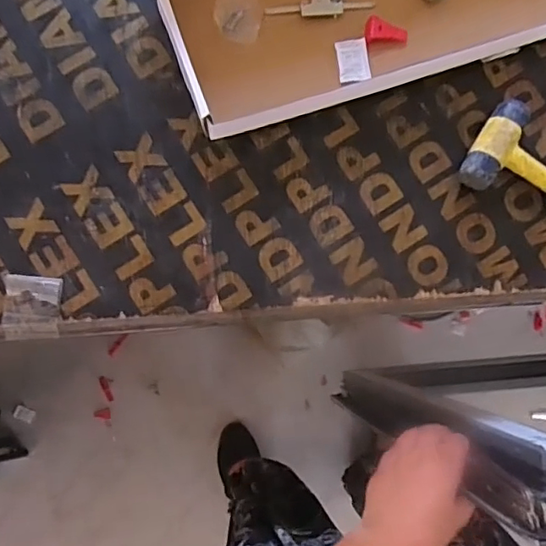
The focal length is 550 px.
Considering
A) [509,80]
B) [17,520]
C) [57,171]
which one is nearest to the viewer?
[57,171]

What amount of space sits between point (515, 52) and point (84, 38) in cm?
38.1

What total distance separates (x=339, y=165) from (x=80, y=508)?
3.376ft

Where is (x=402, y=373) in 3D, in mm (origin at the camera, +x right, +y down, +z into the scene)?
(250, 196, 1069)

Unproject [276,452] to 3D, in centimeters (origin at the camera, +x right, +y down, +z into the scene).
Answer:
(0.7, 40.4, 122.4)

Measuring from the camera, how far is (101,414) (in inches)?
47.10

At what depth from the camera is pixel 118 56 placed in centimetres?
47.7

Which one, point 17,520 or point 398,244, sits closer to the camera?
point 398,244

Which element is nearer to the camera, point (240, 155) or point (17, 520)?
point (240, 155)

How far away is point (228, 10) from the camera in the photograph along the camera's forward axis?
1.576 ft

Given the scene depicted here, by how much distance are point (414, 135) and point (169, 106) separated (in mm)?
213

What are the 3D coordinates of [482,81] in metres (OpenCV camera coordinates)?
(0.188, -0.171, 0.509)

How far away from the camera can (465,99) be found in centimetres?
50.1

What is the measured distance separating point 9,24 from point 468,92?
15.81 inches

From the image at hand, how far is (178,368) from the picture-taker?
124.9 cm

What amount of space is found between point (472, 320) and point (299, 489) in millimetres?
772

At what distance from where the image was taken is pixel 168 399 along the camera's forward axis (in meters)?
1.23

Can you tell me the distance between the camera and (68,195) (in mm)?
459

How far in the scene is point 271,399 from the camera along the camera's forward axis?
125.3cm

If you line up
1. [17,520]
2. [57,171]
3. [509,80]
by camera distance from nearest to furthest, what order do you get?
[57,171] → [509,80] → [17,520]

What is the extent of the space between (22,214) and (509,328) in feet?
4.04

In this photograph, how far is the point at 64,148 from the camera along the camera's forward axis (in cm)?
46.2

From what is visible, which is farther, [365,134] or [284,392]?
[284,392]
